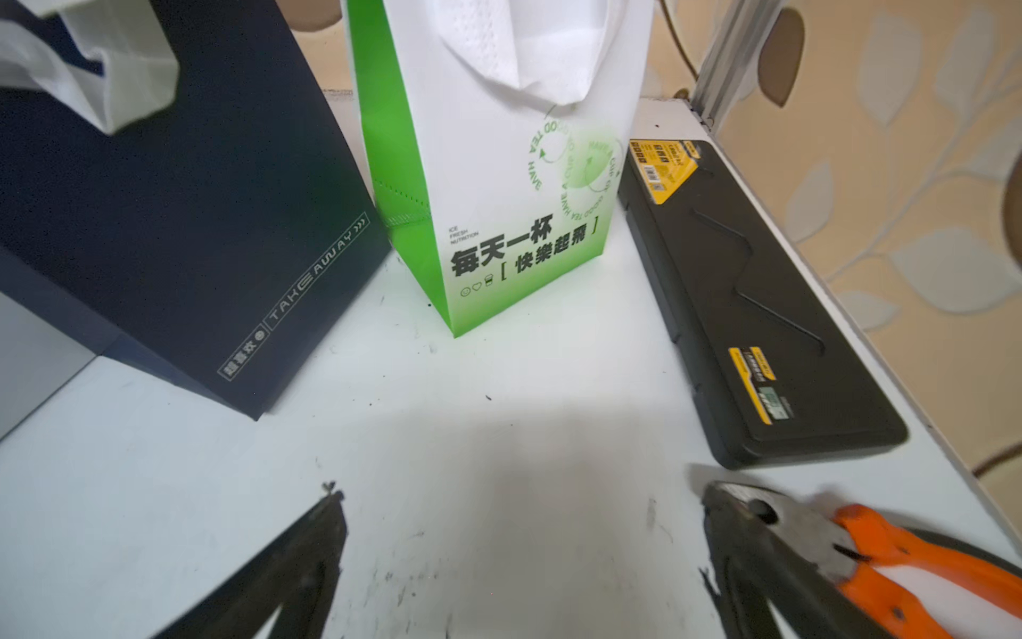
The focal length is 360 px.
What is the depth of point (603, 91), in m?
0.16
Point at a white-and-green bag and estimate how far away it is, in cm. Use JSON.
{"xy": [497, 193], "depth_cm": 16.3}
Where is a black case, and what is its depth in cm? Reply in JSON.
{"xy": [774, 304], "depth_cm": 21.1}
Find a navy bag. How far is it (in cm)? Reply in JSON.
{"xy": [166, 221], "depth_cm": 12.9}
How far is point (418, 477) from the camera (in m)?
0.17
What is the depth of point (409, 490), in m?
0.17
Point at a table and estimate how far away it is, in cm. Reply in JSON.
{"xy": [442, 442], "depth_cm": 18.1}
